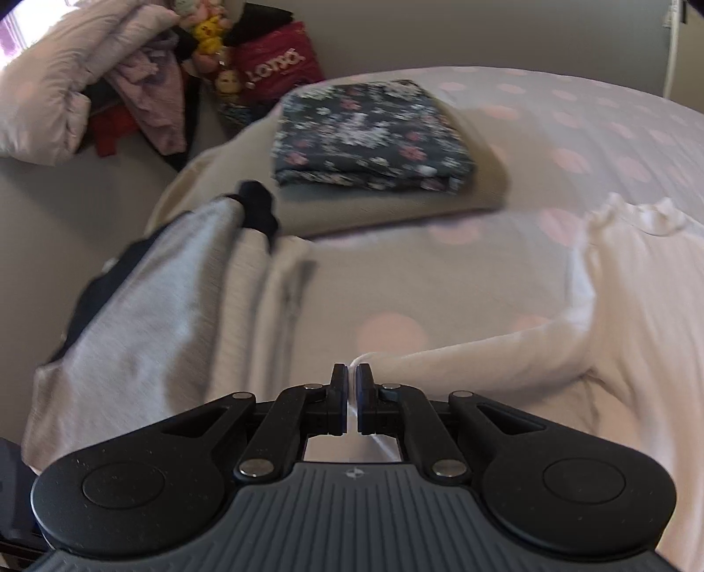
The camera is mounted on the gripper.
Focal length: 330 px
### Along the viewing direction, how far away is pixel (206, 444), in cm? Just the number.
6.5

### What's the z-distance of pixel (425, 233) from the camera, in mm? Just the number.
395

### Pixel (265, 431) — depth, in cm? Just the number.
7.4

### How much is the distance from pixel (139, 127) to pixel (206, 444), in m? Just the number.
1.372

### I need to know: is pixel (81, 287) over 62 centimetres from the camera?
Yes

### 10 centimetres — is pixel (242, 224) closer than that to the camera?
No

